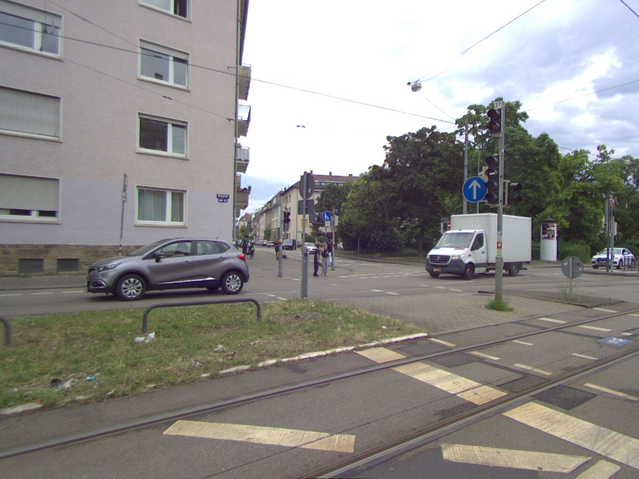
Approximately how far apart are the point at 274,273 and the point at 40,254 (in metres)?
8.74

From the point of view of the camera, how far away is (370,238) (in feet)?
137

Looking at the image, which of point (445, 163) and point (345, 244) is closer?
point (445, 163)

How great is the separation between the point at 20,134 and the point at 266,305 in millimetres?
12023

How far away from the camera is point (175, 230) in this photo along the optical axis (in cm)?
1721

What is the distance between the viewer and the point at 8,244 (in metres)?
14.1

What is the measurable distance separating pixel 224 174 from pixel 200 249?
8.15m

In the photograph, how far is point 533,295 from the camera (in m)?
10.7

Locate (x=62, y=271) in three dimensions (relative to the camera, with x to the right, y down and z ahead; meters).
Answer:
(-9.54, 1.13, 14.96)

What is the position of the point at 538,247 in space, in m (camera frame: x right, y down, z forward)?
(21.41, 0.78, 37.68)

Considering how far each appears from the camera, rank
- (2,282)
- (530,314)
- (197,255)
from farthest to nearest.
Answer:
1. (2,282)
2. (197,255)
3. (530,314)

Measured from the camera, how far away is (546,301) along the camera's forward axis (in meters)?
9.83

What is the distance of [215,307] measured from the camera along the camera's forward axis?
7.92 metres

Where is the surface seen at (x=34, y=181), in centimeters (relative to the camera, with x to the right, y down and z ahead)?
(-1025, -201, 1458)

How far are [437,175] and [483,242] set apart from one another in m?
14.0

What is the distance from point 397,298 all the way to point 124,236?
11776 millimetres

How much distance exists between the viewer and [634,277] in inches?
731

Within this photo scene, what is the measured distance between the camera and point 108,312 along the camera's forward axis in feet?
23.1

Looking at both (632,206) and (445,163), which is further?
(632,206)

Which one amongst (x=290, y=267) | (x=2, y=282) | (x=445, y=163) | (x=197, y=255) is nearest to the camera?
(x=197, y=255)

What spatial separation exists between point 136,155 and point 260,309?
1148 centimetres

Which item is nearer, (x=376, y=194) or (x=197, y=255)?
(x=197, y=255)

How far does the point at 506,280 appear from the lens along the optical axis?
15.7m
